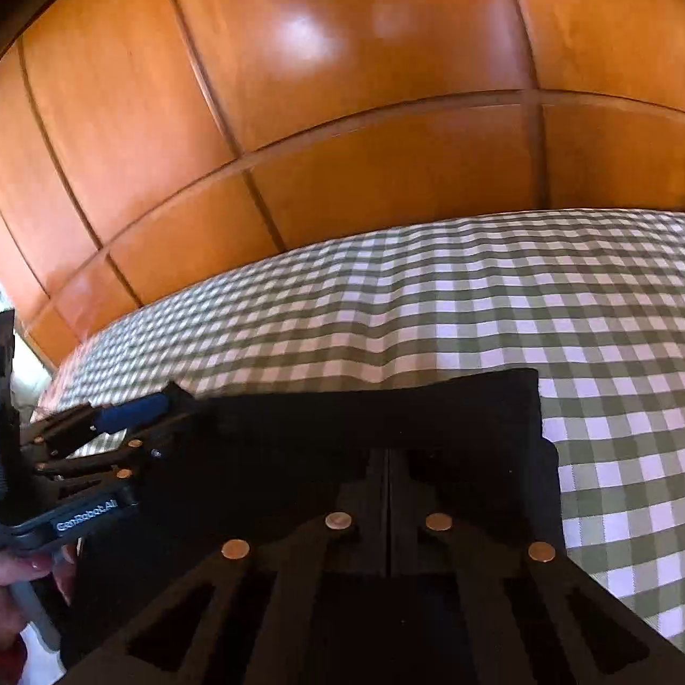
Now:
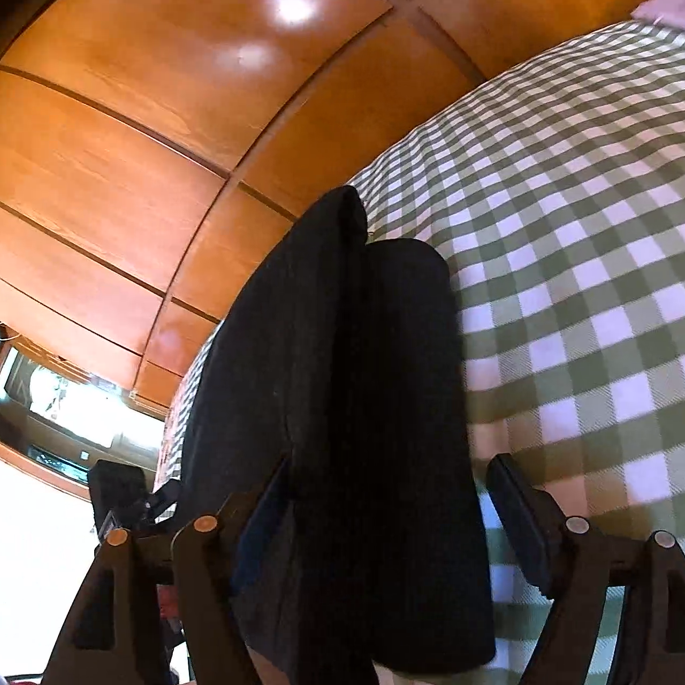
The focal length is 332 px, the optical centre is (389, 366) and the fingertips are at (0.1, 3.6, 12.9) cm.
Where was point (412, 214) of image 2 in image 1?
[473, 343]
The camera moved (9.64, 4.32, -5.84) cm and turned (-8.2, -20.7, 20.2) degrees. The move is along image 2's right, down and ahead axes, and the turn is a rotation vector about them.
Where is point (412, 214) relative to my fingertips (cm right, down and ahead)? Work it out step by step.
In image 1: (473, 343)
Lens distortion: small
With the camera's turn undone = (473, 343) rotated by (8.2, 20.7, -20.2) degrees = (596, 229)
Disparity in x = 596 − 412 = 184 px
Pixels from centre = 596 − 389 = 207 px
Depth = (focal length × move right − pixels from centre × move ahead) ÷ disparity = (332 × 9.64 − 207 × (-5.84)) ÷ 184 = (3200.48 − (-1208.88)) ÷ 184 = 4409.36 ÷ 184 = 24.0 cm
Right of the camera ≈ 1.8 cm
Down from the camera ≈ -11.9 cm
From the fingertips = (right, down, depth) − fingertips = (1.8, -11.9, 24.0) − (0.1, 3.6, 12.9) = (1.7, -15.5, 11.1) cm
Between the fingers? no
